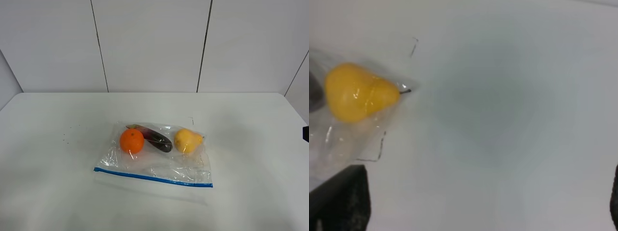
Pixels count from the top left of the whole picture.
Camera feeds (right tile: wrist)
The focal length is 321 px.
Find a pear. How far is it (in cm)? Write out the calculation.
Position in the image: (357, 99)
Opposite edges: (349, 122), (373, 73)
Apparent span = sqrt((373 - 349)^2 + (122 - 73)^2) = 55 px
Physical span ≈ 7.3 cm
Depth = focal length * physical span / apparent span = 321 * 7.3 / 55 = 42.6 cm
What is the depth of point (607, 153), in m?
0.434
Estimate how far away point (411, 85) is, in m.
0.481
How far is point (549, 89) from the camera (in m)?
0.487
